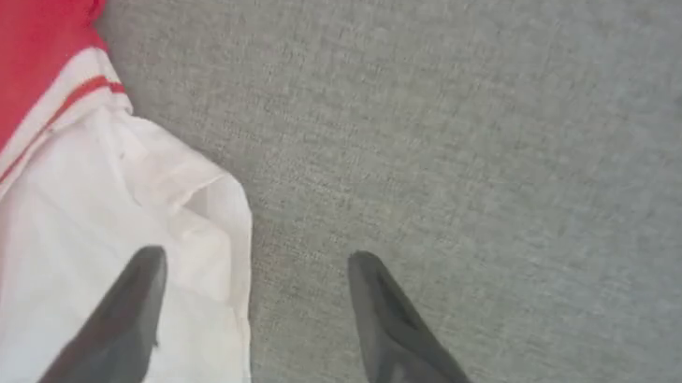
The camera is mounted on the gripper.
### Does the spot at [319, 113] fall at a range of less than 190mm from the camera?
yes

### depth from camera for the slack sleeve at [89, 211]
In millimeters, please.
139mm

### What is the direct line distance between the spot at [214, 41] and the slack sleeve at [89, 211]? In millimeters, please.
68mm

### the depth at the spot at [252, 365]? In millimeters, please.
147mm

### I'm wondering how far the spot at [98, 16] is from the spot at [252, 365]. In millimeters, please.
126mm

